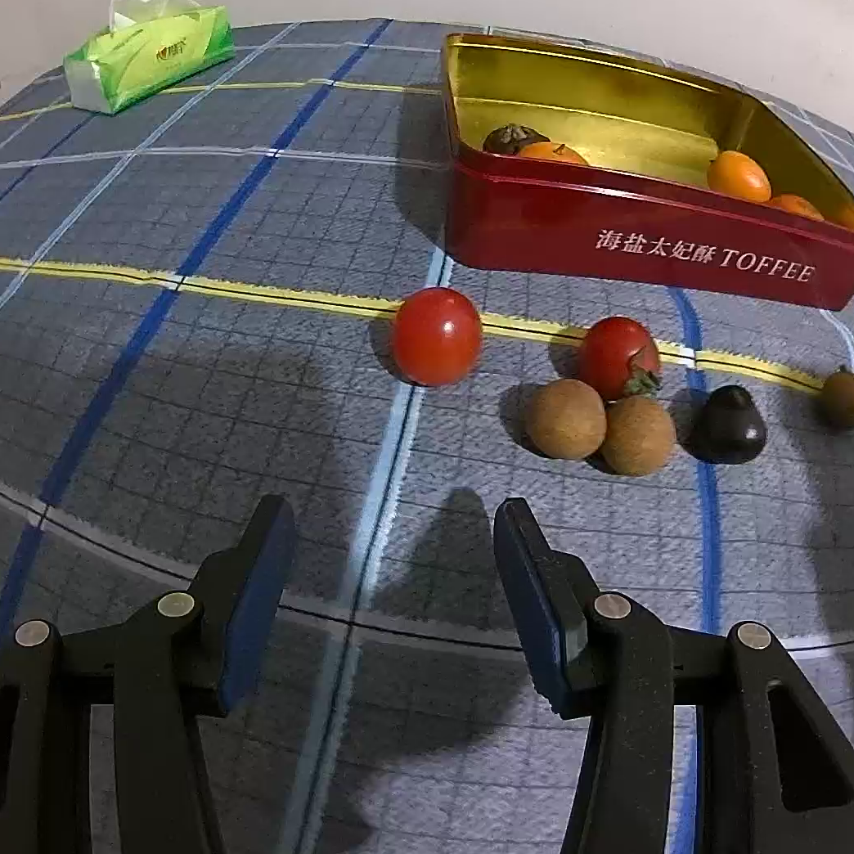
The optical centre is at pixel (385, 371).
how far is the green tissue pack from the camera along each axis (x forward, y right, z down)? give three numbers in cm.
(31.0, -18.4, -27.3)
